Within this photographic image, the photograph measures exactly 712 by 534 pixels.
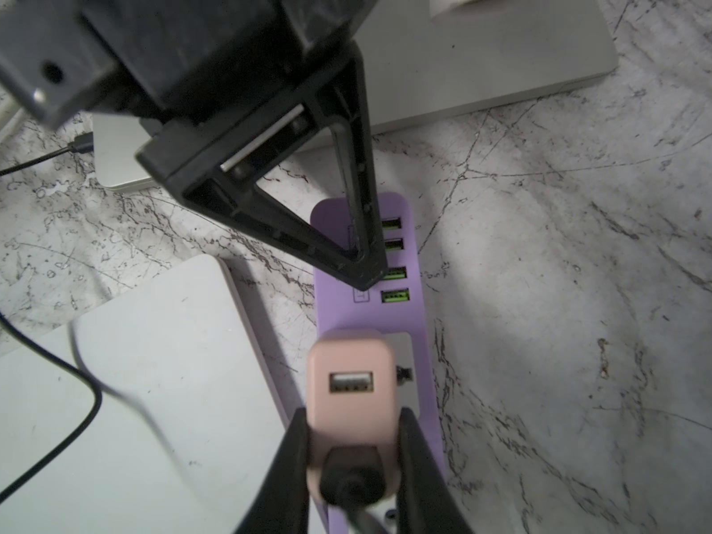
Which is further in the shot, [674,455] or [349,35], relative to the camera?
[674,455]

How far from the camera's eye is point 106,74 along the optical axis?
54mm

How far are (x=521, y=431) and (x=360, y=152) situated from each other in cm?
15.3

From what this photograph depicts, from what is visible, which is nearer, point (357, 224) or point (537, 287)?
point (357, 224)

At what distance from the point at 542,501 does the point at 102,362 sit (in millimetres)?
231

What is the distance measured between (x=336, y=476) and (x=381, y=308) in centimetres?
7.1

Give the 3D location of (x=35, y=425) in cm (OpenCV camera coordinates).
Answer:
(-15.9, 7.3, 14.9)

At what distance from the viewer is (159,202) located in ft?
0.588

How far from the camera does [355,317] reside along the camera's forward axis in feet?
0.448

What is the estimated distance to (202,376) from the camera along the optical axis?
0.497 feet

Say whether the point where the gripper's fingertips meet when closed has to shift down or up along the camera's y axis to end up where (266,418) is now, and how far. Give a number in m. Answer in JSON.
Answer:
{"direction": "down", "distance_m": 0.021}

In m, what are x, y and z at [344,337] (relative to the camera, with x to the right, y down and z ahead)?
(-0.004, 0.020, 0.091)

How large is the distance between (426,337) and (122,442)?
15.4 centimetres

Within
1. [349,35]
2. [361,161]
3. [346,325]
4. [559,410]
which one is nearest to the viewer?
[349,35]

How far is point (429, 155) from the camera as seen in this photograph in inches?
7.06

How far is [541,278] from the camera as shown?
16.8cm

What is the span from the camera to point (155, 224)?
17.7 cm

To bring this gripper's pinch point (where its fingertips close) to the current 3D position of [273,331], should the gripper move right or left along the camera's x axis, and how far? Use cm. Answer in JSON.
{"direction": "left", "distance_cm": 4.6}

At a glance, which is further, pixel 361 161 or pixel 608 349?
pixel 608 349

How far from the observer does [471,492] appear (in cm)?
15.3

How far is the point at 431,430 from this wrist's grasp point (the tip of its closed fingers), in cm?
4.7

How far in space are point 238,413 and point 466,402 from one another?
4.57 inches

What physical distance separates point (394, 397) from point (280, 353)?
9.5cm

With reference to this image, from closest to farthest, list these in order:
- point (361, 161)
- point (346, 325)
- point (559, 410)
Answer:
point (361, 161), point (346, 325), point (559, 410)

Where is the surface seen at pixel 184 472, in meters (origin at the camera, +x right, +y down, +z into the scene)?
(-0.082, 0.091, 0.144)

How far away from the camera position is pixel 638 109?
0.590 feet

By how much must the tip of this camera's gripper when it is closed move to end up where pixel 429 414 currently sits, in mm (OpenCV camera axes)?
(31, 10, 32)
